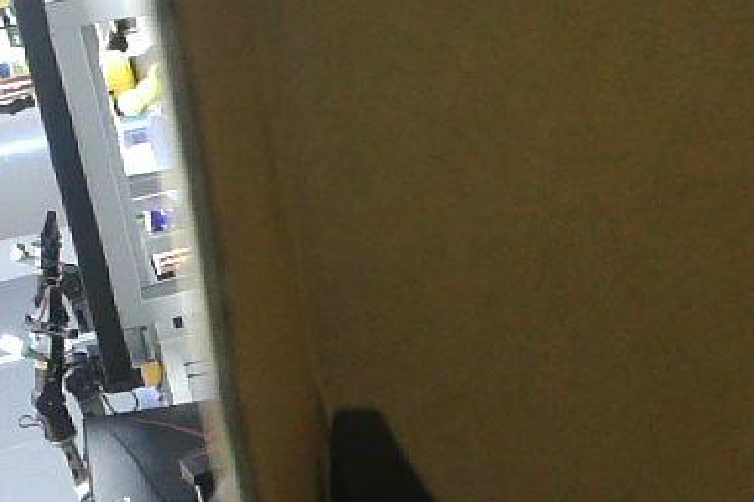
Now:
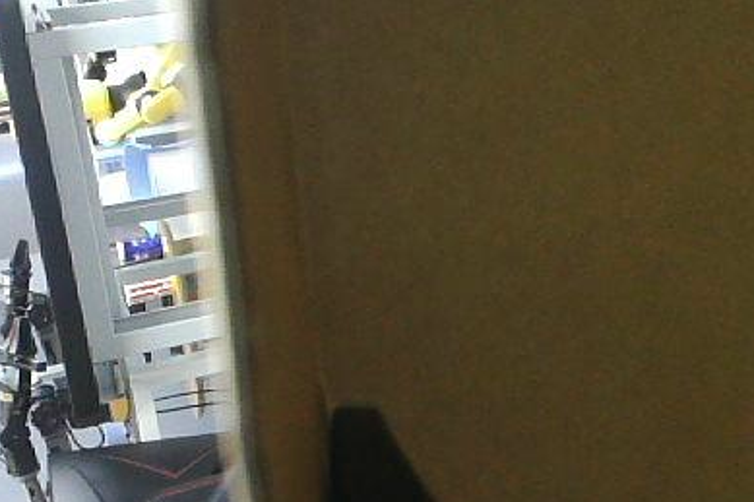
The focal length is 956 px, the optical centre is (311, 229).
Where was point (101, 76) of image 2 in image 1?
[122, 47]
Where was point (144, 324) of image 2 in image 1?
[172, 290]
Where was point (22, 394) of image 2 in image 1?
[56, 361]
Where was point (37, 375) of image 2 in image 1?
[70, 342]
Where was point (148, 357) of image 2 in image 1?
[178, 322]
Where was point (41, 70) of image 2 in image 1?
[61, 41]
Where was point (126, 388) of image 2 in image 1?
[157, 353]
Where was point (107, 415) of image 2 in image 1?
[139, 380]
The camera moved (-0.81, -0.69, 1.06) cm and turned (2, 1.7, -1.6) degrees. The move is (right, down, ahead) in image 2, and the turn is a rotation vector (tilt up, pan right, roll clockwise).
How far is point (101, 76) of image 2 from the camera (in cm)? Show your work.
Same point in image 1: (122, 47)
Lens distortion: small
Corrected for the turn = (122, 47) rotated by (-2, -1.7, 1.6) degrees = (98, 75)
Shift in x = 98 − 101 = -3 px, too small to triangulate
Depth by eye ≈ 268.1 cm
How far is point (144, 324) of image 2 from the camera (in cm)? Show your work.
Same point in image 1: (172, 290)
Lens distortion: small
Corrected for the turn = (172, 290) rotated by (-2, -1.7, 1.6) degrees = (140, 320)
Shift in x = 140 − 144 = -4 px, too small to triangulate
Depth by eye ≈ 158.2 cm
